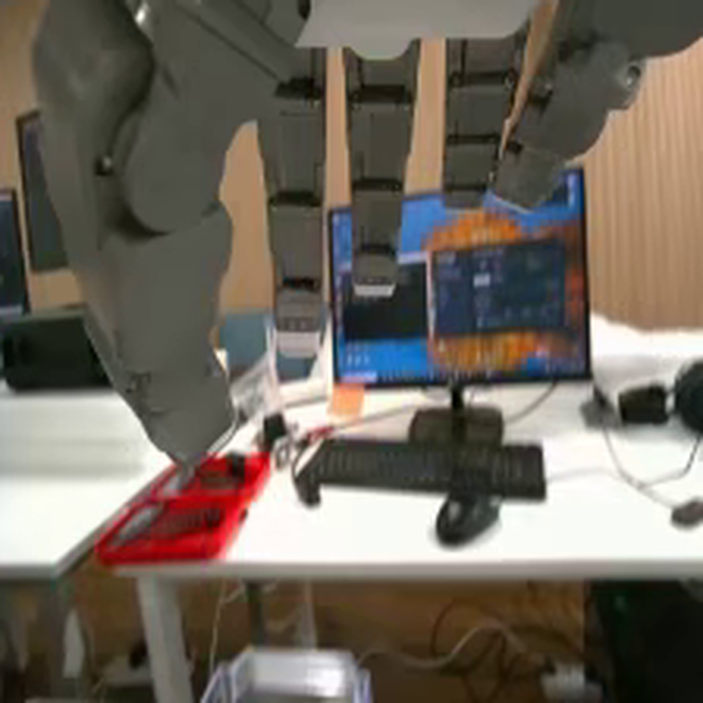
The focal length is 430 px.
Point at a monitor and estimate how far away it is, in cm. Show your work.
Position in the image: (497, 290)
Endpoints: (334, 284), (585, 275)
Span in pixels = sqrt((585 - 334)^2 + (284 - 275)^2) = 251 px
Real span: about 52.7 cm
Distance from the camera = focal length * real span / span in pixels = 430 * 52.7 / 251 = 90.3 cm
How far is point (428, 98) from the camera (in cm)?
246.9
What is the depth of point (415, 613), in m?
1.696
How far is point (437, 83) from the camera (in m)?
2.449
